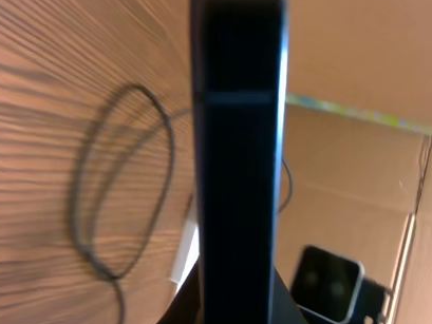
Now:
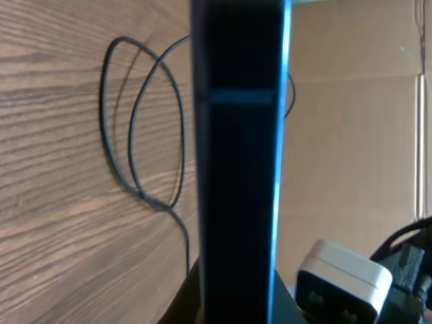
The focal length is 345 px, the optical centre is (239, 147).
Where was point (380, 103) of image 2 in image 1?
[367, 230]
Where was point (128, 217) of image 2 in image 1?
[63, 279]
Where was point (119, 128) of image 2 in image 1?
[97, 175]
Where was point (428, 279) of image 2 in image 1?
out of view
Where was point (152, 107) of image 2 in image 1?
[141, 163]
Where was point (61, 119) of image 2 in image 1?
[36, 148]
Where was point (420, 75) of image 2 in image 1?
[412, 215]
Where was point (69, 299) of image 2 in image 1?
out of view
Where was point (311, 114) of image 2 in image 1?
[295, 217]
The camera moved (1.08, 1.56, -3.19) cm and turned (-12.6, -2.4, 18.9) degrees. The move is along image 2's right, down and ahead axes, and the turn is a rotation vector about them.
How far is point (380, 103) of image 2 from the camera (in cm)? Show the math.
Match in image 1: (367, 230)
Lens distortion: small
Without the rotation = (367, 230) rotated by (12.6, 2.4, -18.9) degrees = (389, 107)
Shift in x = 389 − 380 = 9 px, too small to triangulate
Depth by eye ≈ 94.5 cm
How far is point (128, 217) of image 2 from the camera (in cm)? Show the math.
Match in image 1: (63, 279)
Lens distortion: small
Without the rotation = (63, 279) rotated by (12.6, 2.4, -18.9) degrees = (128, 240)
Shift in y = 240 − 217 = 23 px
Pixels from centre = 240 − 147 = 93 px
Depth = (focal length × move down − pixels from centre × move ahead) ÷ shift = (345 × 1.56 − 93 × (-3.19)) ÷ 23 = (538.2 − (-296.67)) ÷ 23 = 834.87 ÷ 23 = 36.3 cm
